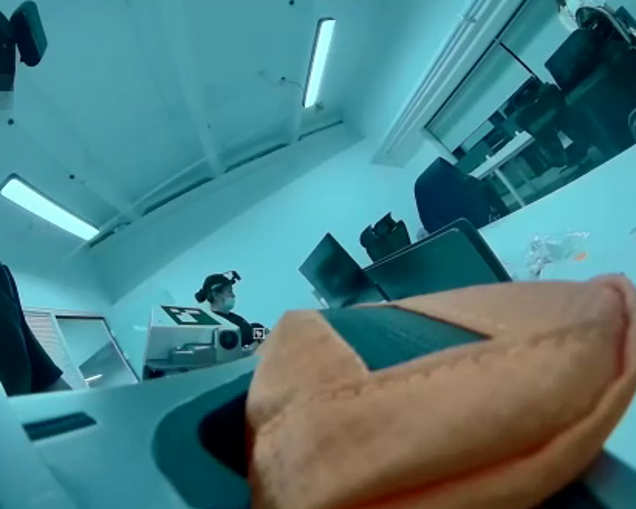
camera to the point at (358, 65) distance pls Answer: about 9.2 ft
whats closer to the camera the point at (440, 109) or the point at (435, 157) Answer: the point at (440, 109)
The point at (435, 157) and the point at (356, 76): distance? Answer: about 5.7 ft
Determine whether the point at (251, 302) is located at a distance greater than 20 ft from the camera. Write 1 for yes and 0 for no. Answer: 0
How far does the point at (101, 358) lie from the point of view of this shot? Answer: about 6.2 ft
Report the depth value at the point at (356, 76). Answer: about 9.9 ft
